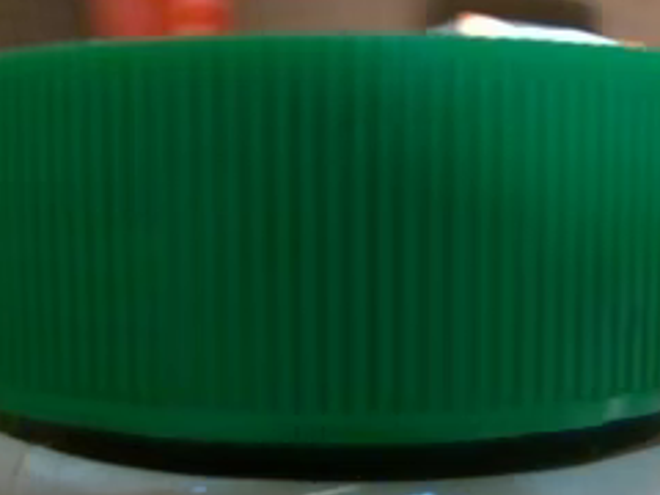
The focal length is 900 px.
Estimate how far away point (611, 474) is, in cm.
6.2
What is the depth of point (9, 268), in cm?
6.0
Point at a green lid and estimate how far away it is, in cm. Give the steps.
Location: (323, 240)
Opposite edges: (336, 37), (336, 444)
Apparent size = 444 - 37 = 407 px
True size ≈ 2.5 cm
Depth = focal length · true size / apparent size = 900 · 2.5 / 407 = 5.5 cm
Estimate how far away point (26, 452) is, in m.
0.063
